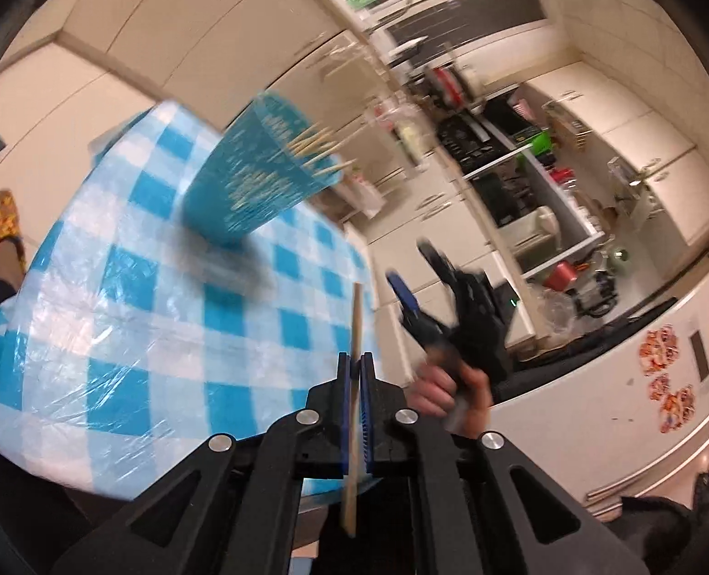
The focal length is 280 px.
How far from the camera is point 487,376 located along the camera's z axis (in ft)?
0.89

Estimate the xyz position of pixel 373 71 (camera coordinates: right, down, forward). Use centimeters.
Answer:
(7.7, -84.5, 85.8)

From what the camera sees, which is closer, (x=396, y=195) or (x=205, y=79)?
(x=205, y=79)

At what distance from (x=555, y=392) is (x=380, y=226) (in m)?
1.08

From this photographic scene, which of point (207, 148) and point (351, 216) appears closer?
point (207, 148)

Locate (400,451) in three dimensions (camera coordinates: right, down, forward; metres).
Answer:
(0.014, 0.048, 0.072)

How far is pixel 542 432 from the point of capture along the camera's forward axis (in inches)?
22.35

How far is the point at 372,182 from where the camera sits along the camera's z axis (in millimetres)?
1483

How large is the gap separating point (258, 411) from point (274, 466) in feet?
0.75

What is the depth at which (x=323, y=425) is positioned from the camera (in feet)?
0.27

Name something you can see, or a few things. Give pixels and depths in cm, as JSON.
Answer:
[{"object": "blue cup", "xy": [257, 177], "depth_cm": 25.7}, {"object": "checked table", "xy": [138, 322], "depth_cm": 19.0}]

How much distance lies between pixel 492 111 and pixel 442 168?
2.426 feet

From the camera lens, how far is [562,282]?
3.172 ft

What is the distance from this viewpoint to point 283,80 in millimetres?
897

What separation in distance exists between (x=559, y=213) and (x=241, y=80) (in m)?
1.64

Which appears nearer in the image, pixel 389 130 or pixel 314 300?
pixel 314 300

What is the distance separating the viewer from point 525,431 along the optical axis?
0.60 metres

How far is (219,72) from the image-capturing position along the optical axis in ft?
2.59
